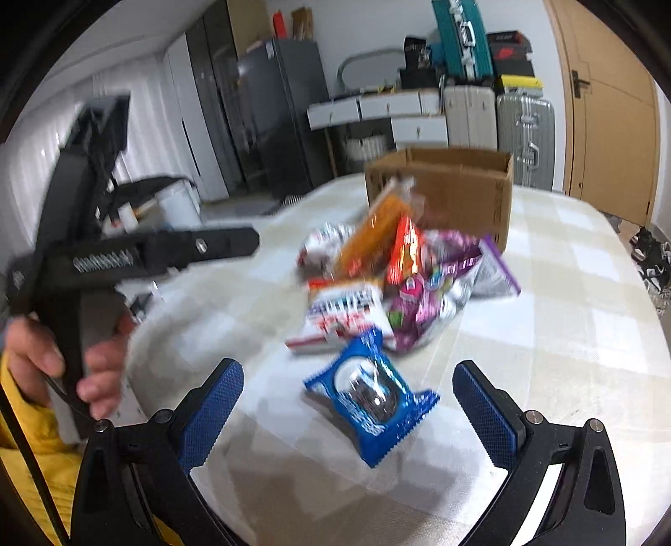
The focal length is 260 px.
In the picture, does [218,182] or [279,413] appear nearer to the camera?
[279,413]

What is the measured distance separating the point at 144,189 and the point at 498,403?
1.991m

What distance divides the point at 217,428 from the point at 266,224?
49.5cm

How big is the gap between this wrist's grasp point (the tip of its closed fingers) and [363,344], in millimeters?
44

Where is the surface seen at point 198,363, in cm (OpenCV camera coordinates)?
(-16.0, 7.8, 23.8)

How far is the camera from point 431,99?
45.66 inches

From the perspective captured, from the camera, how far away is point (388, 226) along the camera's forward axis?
228 mm

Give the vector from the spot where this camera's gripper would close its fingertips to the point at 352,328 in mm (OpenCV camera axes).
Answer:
(4, -9, 60)

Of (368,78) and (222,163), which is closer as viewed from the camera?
(368,78)

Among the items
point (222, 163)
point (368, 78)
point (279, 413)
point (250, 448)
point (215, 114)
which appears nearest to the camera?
point (250, 448)

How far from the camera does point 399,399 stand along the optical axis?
0.149 m

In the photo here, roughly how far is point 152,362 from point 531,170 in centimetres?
171.6

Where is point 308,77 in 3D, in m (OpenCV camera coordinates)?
(-0.311, -1.755, 1.563)

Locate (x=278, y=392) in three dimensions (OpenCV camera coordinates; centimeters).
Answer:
(-5.6, 8.5, 19.7)

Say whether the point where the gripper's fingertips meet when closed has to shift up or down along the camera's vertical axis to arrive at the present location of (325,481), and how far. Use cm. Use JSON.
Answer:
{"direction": "down", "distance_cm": 8.8}

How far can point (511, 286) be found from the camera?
0.210 m

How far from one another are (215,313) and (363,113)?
1629 mm

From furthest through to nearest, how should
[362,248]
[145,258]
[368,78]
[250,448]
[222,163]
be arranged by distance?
[222,163] > [368,78] > [362,248] > [250,448] > [145,258]

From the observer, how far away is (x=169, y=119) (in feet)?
6.972

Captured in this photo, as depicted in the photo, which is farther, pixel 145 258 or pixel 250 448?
pixel 250 448

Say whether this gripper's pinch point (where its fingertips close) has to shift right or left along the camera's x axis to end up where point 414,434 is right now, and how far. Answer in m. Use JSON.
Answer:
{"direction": "right", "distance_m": 0.045}

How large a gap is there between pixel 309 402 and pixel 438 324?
11.5 centimetres

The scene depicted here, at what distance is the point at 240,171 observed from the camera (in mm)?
2329

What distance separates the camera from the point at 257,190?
7.859 ft

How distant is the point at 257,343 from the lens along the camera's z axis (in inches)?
9.68

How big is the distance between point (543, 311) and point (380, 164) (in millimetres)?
284

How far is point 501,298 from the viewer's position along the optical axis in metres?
0.225
